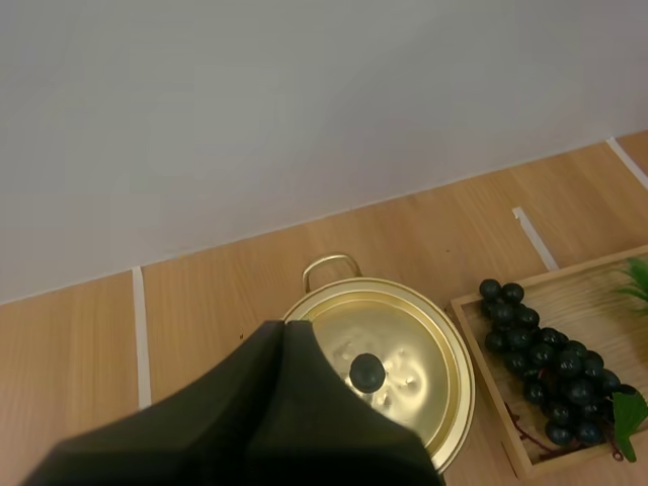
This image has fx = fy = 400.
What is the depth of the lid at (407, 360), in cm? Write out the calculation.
Actual size ≈ 15.8 cm
Opposite edges: (326, 284), (471, 420)
Apparent size = √((471 - 326)² + (420 - 284)²) = 199 px
Distance from the camera = focal length · actual size / apparent size = 400 · 15.8 / 199 = 31.8 cm
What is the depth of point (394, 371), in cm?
31.5
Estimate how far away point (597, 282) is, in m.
0.407
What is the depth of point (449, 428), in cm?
29.5
